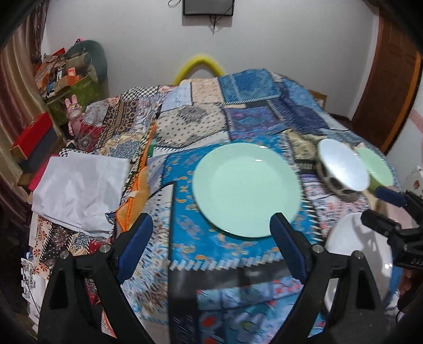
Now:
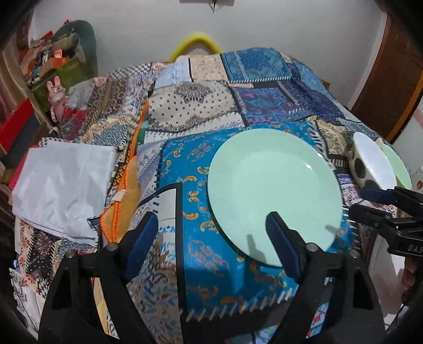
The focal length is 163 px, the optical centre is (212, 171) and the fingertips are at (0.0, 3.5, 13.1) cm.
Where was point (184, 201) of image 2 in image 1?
[178, 192]
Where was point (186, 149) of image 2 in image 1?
[182, 159]
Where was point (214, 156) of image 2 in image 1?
[198, 163]
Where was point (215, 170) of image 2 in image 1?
[200, 172]
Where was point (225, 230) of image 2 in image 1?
[204, 210]
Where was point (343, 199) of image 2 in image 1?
[303, 194]
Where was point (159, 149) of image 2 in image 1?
[163, 160]
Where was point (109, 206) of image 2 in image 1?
[123, 204]
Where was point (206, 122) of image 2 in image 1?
[201, 139]
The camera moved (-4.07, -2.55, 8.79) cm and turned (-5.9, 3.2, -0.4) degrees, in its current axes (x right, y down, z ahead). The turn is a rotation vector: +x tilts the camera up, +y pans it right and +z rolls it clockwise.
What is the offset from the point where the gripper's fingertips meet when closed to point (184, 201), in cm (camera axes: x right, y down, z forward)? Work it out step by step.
In image 1: (178, 192)
Lens distortion: small
Corrected for the turn = (178, 192) rotated by (5.9, -3.2, 0.4) degrees = (169, 175)
Shift in y = 175 − 201 = -26 px
Pixels from centre = 175 − 171 = 4 px
Depth = (focal length × move down − pixels from centre × move ahead) / shift = (163 × (-2.55) − 4 × 8.79) / (-26) = (-415.65 − 35.16) / (-26) = -450.81 / (-26) = 17.3 cm
Right of the camera = (x − centre x) × depth / focal length = (184 − 212) × 17.3 / 163 = -3.0 cm
Down from the camera = (y − centre y) × depth / focal length = (201 − 171) × 17.3 / 163 = 3.2 cm
From the fingertips = (right, down, depth) − fingertips = (-3.0, 3.2, 17.3) − (0.0, 3.5, 13.1) = (-3.0, -0.3, 4.2) cm
Between the fingers? no
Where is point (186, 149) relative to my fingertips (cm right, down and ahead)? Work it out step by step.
In image 1: (182, 159)
Lens distortion: small
Corrected for the turn = (182, 159) rotated by (5.9, -3.2, 0.4) degrees = (172, 141)
Shift in x = 172 − 186 = -14 px
Pixels from centre = 172 − 212 = -40 px
Depth = (focal length × move right − pixels from centre × move ahead) / shift = (163 × (-4.07) − (-40) × 8.79) / (-14) = (-663.41 − (-351.6)) / (-14) = -311.81 / (-14) = 22.3 cm
Right of the camera = (x − centre x) × depth / focal length = (186 − 212) × 22.3 / 163 = -3.6 cm
Down from the camera = (y − centre y) × depth / focal length = (149 − 171) × 22.3 / 163 = -3.0 cm
From the fingertips = (right, down, depth) − fingertips = (-3.6, -3.0, 22.3) − (0.0, 3.5, 13.1) = (-3.6, -6.5, 9.2) cm
Between the fingers? no
